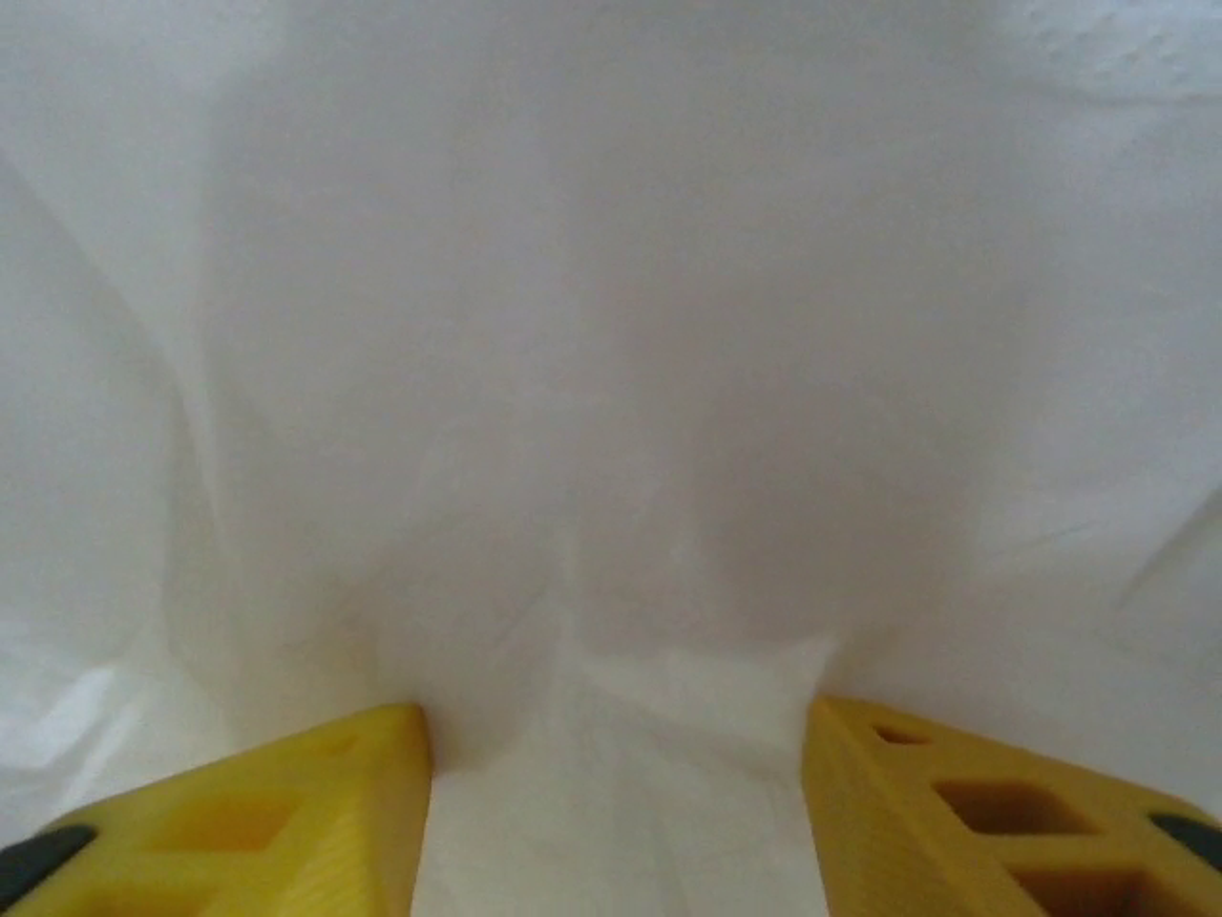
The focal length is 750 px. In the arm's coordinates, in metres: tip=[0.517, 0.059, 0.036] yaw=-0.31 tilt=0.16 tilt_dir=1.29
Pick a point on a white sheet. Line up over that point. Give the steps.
White sheet: pixel (611, 344)
Spot straight below the gripper: (614, 744)
Offset right in the image ≈ 0.001 m
Offset up in the image ≈ 0.051 m
Image right, in the arm's axes = (cos(yaw), sin(yaw)) = (cos(-0.31), sin(-0.31)) = (0.952, -0.305)
Image up, in the arm's axes = (-sin(yaw), cos(yaw)) = (0.305, 0.952)
Move = offset right × image right + offset up × image up = 0.001 × (0.952, -0.305) + 0.051 × (0.305, 0.952) = (0.017, 0.048) m
Target = tip + move = (0.517, 0.059) + (0.017, 0.048) = (0.534, 0.107) m
Length of the move = √(0.017² + 0.048²) = 0.051 m
Lined up already (within 0.02 m)? 0.051 ≥ 0.02, so no
